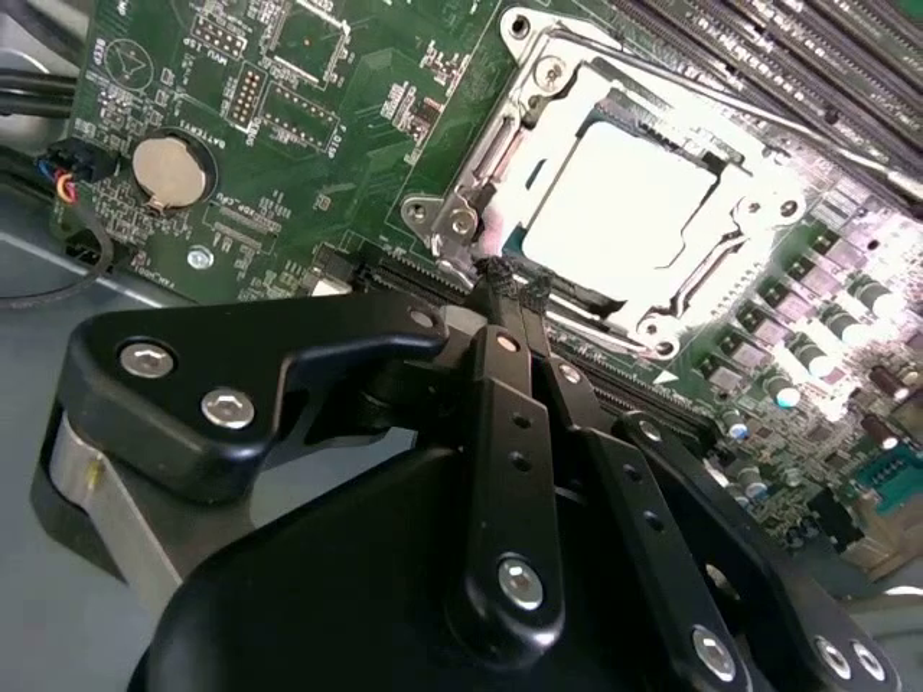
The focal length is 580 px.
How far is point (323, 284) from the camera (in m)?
0.16
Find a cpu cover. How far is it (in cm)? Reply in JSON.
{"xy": [475, 160], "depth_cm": 15.7}
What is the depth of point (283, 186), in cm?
16.6
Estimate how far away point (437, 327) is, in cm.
11.4
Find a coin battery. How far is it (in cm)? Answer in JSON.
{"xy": [173, 166], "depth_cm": 15.7}
